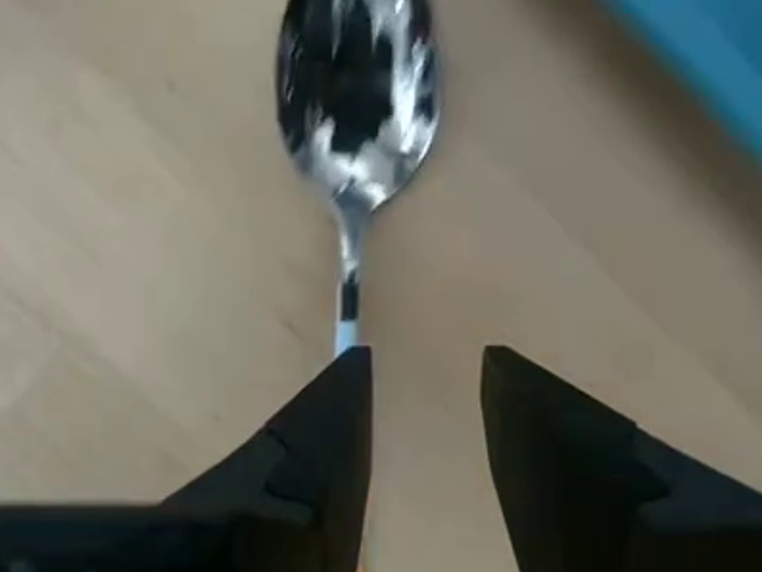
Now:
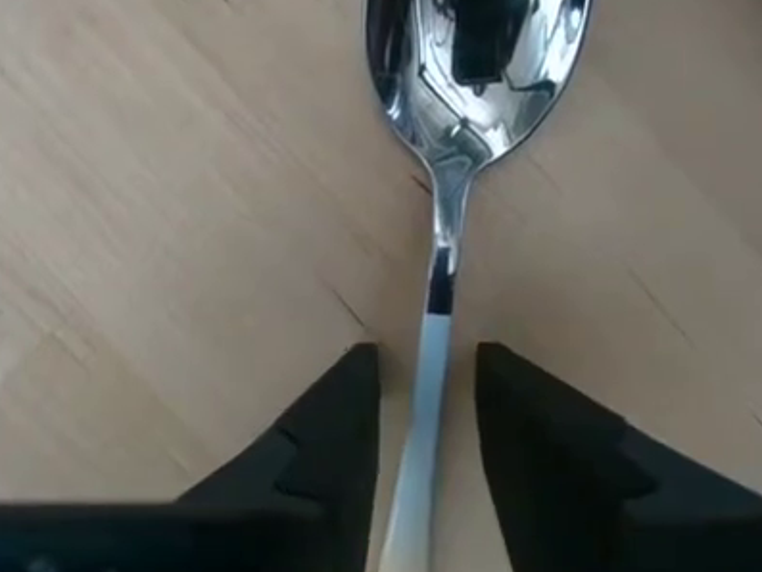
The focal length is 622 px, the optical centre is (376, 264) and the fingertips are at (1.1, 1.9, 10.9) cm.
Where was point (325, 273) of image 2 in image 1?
[265, 295]
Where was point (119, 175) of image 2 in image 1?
[106, 229]
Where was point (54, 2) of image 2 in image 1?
[47, 101]
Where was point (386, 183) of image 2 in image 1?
[305, 225]
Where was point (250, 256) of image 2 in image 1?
[210, 286]
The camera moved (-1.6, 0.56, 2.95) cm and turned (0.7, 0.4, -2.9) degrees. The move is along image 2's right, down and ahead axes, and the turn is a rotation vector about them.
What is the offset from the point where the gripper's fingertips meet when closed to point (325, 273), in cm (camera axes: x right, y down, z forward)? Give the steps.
Same point in image 1: (265, 295)
Lens distortion: small
Without the rotation = (265, 295) rotated by (-0.7, -0.4, 2.9) degrees = (259, 297)
Disparity in x = 259 - 325 = -66 px
Pixels from centre = 259 - 376 = -117 px
Depth = (focal length × move right - pixels from centre × move ahead) / disparity = (622 × (-1.6) - (-117) × 2.95) / (-66) = (-995.2 - (-345.15)) / (-66) = -650.05 / (-66) = 9.8 cm
Right of the camera = (x - centre x) × depth / focal length = (325 - 376) × 9.8 / 622 = -0.8 cm
Down from the camera = (y - centre y) × depth / focal length = (273 - 264) × 9.8 / 622 = 0.1 cm
Offset = (right, down, depth) - fingertips = (-0.8, 0.1, 9.8) - (1.1, 1.9, 10.9) = (-1.9, -1.8, -1.1) cm
Between the fingers? no
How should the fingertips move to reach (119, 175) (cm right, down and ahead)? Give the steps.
Same point in image 1: (106, 229)
Lens distortion: small
Without the rotation = (106, 229) rotated by (-0.7, -0.4, 2.9) degrees = (103, 223)
Disparity in y = 223 - 175 = 48 px
Pixels from centre = 223 - 264 = -41 px
Depth = (focal length × move down - pixels from centre × move ahead) / disparity = (622 × 0.56 - (-41) × 2.95) / 48 = (348.32 - (-120.95)) / 48 = 469.27 / 48 = 9.8 cm
Right of the camera = (x - centre x) × depth / focal length = (119 - 376) × 9.8 / 622 = -4.0 cm
Down from the camera = (y - centre y) × depth / focal length = (175 - 264) × 9.8 / 622 = -1.4 cm
Offset = (right, down, depth) - fingertips = (-4.0, -1.4, 9.8) - (1.1, 1.9, 10.9) = (-5.1, -3.3, -1.1) cm
Between the fingers? no
